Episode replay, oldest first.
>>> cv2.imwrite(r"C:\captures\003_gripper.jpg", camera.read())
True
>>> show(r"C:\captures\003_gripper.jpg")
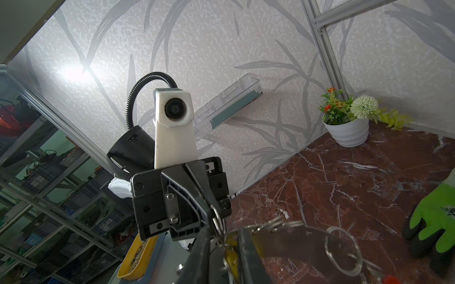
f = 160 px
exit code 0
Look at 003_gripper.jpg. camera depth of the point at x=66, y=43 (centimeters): 57.5
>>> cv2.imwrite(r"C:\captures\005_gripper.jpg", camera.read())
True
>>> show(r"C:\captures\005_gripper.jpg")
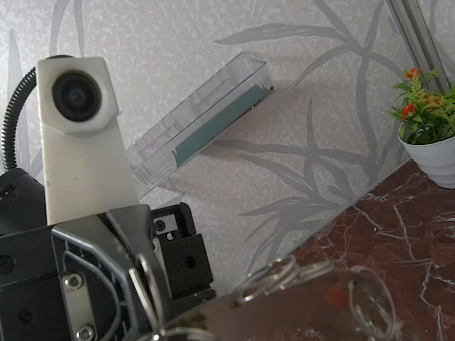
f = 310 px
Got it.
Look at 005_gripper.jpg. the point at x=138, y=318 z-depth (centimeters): 7.7
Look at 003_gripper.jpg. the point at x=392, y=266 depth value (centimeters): 32.7
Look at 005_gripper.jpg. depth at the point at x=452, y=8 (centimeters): 64.4
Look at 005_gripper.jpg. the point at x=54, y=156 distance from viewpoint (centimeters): 14.8
